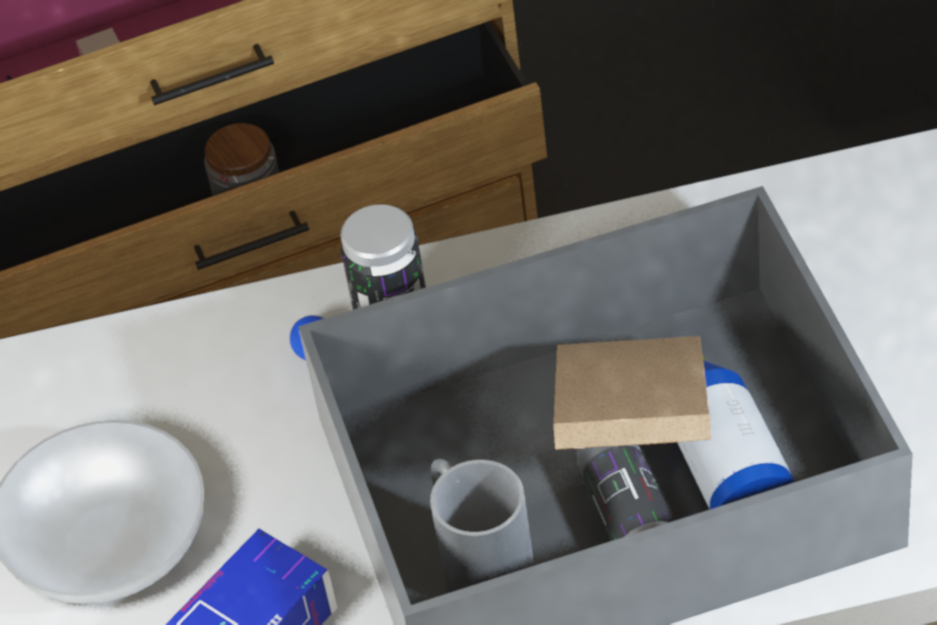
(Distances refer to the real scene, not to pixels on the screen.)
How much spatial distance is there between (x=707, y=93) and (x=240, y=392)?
1.66 metres

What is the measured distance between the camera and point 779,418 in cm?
210.0

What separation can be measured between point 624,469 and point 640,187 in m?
1.61

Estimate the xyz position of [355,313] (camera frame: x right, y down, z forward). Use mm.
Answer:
(-91, 1, 2065)

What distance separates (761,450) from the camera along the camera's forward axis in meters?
2.00

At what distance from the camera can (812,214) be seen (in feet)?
7.38

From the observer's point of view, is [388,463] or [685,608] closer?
[685,608]

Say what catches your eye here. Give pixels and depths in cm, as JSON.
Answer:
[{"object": "mug", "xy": [478, 510], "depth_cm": 202.0}, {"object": "bowl", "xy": [99, 511], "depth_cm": 210.6}]

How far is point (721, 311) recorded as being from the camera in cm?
218.2

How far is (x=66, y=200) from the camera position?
10.585ft

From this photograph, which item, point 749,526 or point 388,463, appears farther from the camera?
point 388,463

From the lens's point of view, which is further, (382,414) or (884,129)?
(884,129)

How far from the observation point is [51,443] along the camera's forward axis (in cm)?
210.5

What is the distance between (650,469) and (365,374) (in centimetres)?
24.8

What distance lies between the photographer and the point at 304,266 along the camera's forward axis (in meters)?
3.39

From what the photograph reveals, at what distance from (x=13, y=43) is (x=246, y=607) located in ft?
4.05

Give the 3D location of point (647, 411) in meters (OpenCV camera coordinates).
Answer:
(0.134, 0.074, 1.912)

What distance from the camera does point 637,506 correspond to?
199.3 centimetres
